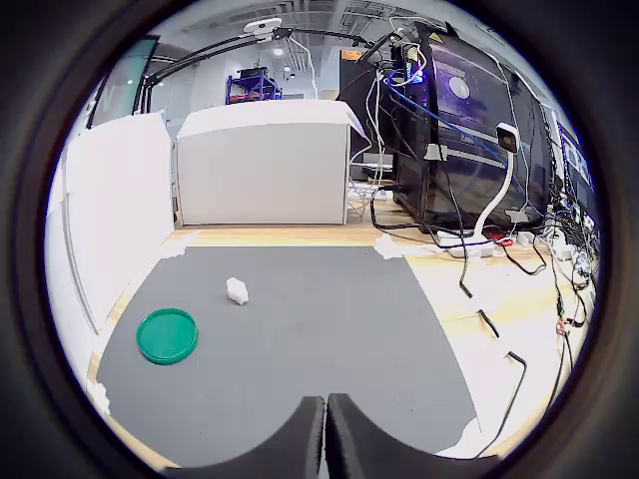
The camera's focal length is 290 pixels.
(1) Point 440,337 vs point 275,296, which is nearer the lens?
Solution: point 440,337
(2) Please report the distance between the lens and point 231,171. Measure in m. Leave out the unit.
Solution: 0.477
(3) What's nearer the camera in this picture, point 517,230 or point 468,243?
Solution: point 468,243
(4) Under 3 metres from the camera, point 294,87?
Solution: no
